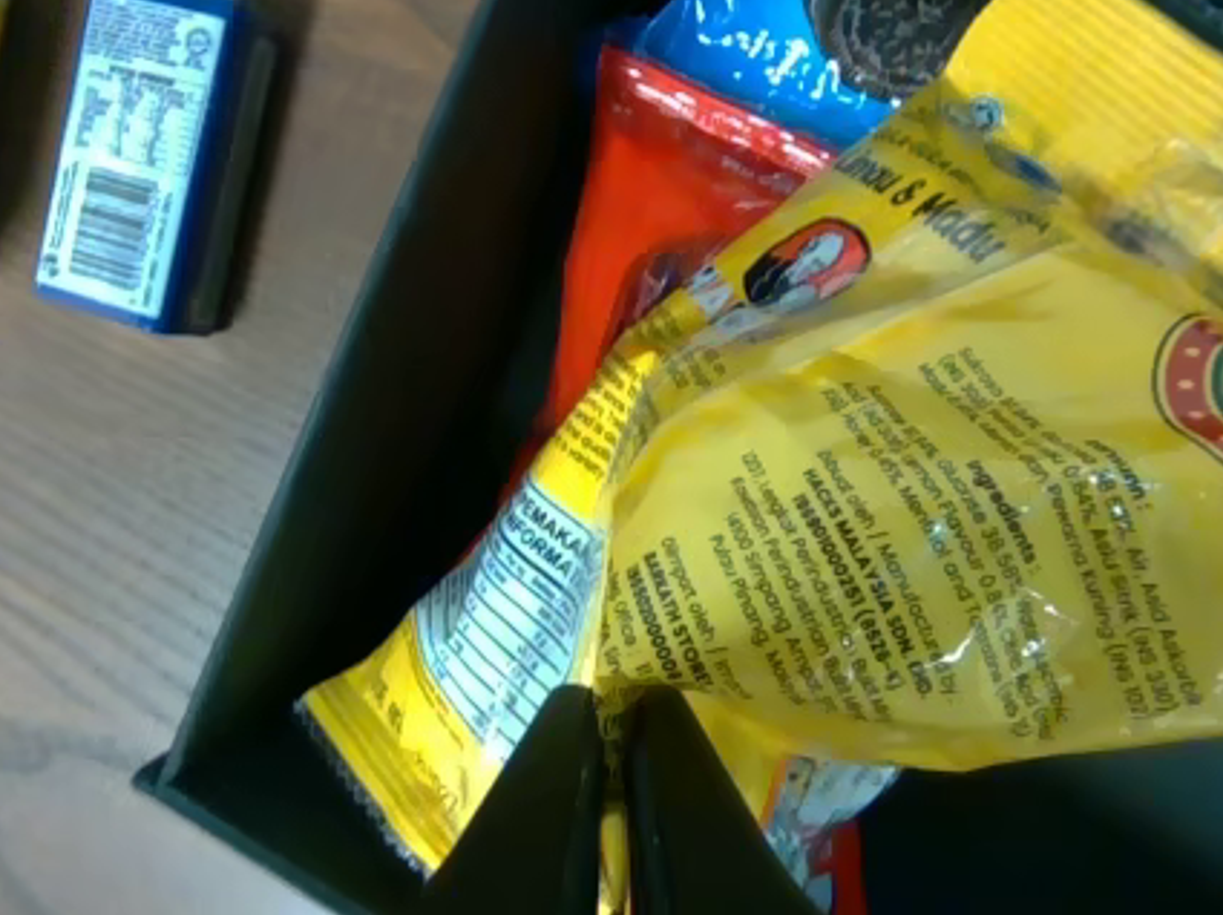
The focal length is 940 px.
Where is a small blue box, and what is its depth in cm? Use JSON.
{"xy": [176, 56], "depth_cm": 20.3}
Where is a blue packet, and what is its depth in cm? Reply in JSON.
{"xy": [815, 24], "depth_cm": 15.0}
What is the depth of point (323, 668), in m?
0.177
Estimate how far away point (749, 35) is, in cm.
15.3
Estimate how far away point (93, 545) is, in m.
0.239
